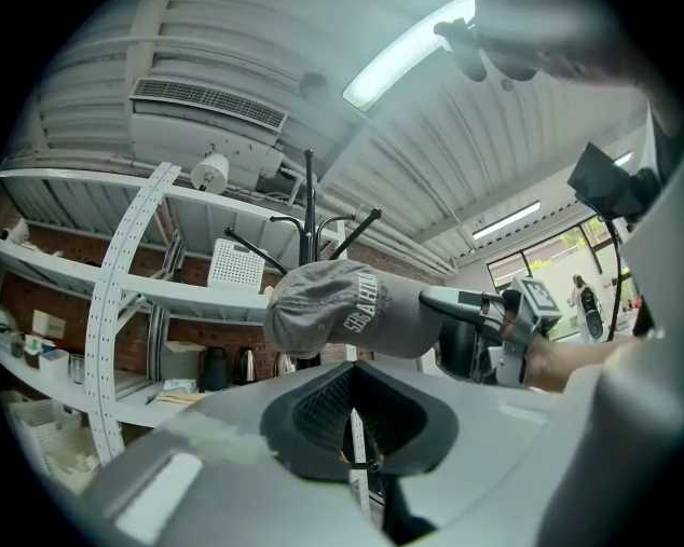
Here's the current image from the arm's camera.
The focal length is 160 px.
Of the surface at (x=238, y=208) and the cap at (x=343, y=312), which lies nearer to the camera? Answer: The cap at (x=343, y=312).
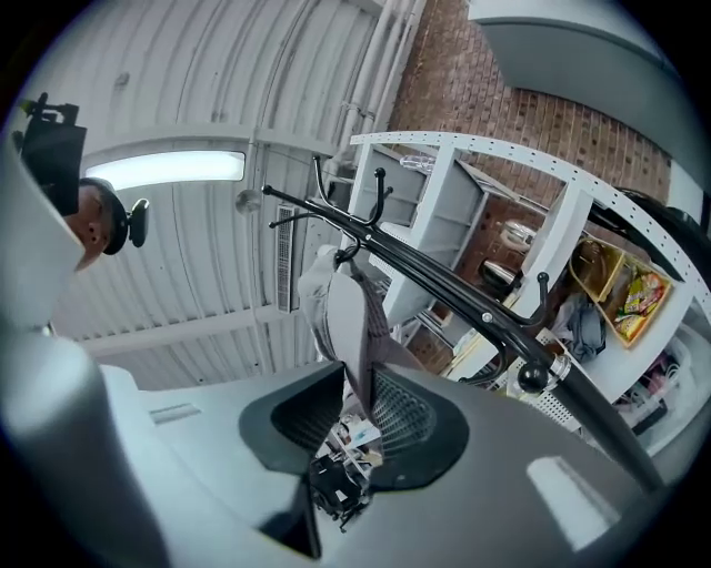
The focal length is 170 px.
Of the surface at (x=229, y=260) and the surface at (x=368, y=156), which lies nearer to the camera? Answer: The surface at (x=368, y=156).
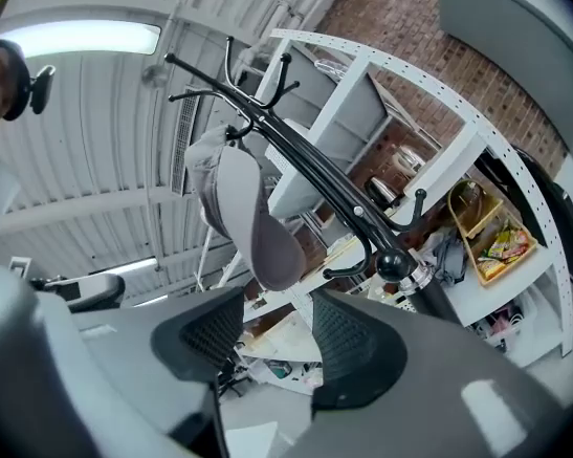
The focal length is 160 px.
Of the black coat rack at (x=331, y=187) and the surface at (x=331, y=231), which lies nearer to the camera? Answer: The black coat rack at (x=331, y=187).
